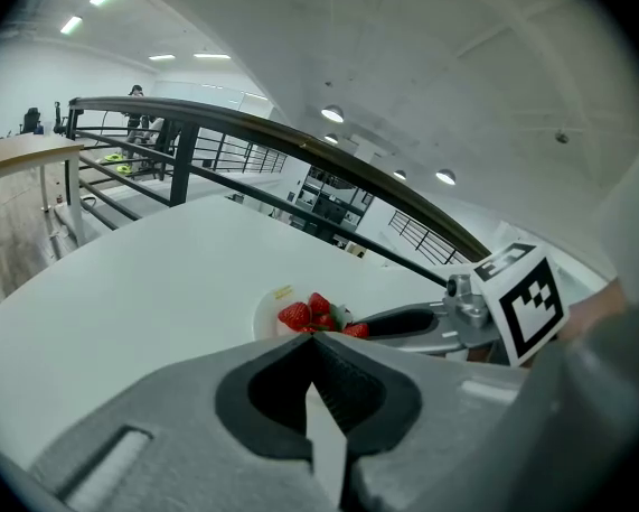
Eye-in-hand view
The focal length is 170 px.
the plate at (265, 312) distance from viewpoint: 7 inches
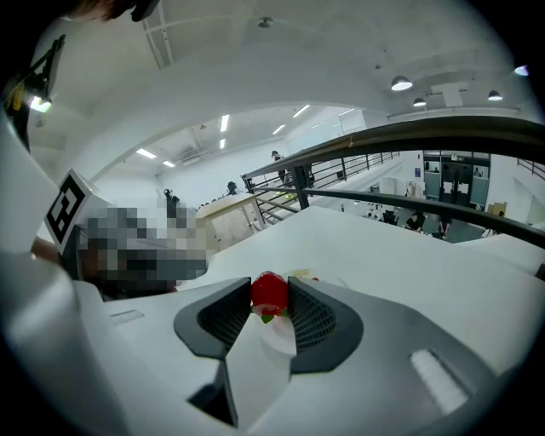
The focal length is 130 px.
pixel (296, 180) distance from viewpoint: 32 inches
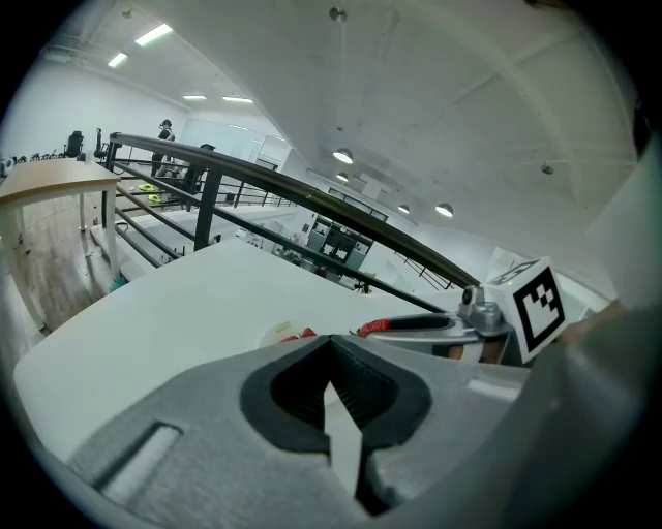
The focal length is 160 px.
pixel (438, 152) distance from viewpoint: 120 inches
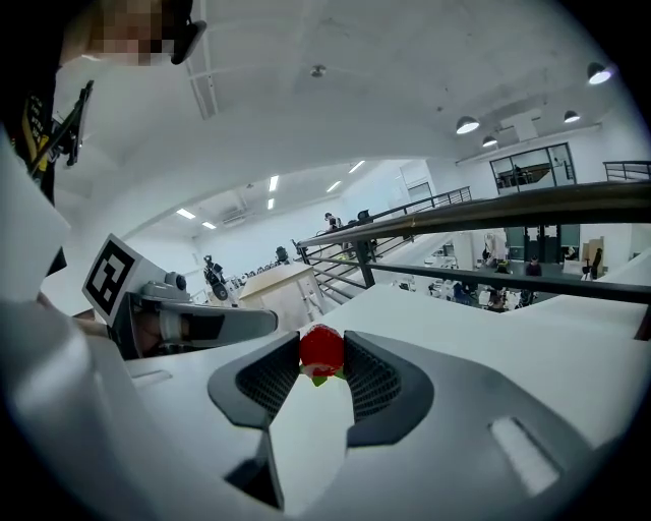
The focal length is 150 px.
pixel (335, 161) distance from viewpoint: 98 inches
